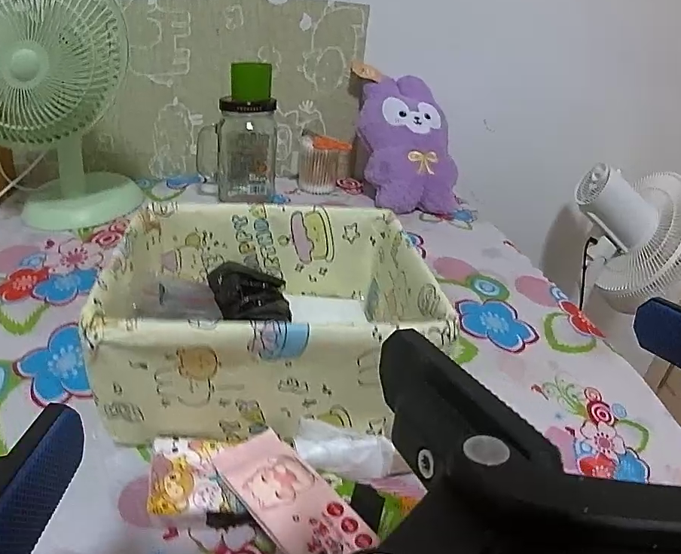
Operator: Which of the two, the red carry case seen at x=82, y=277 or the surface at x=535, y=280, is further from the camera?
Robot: Not in frame.
Operator: closer one? the surface at x=135, y=29 / the yellow cartoon packet
Robot: The yellow cartoon packet.
Operator: What's the z-distance of the surface at x=560, y=341 from the camera?
Robot: 0.398 metres.
Operator: What's the z-distance of the surface at x=213, y=277 from the camera?
Robot: 0.318 metres.
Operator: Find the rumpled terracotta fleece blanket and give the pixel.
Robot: Not in frame.
Operator: Find the cream cartoon-print fabric basket. Give the pixel, then the depth in metres.
Robot: x=236, y=374, 0.220 metres
Operator: Locate a purple plush bunny with one point.
Robot: x=405, y=147
Operator: If I'm looking through this camera, how far away is the green lid?
Robot: 0.509 metres.
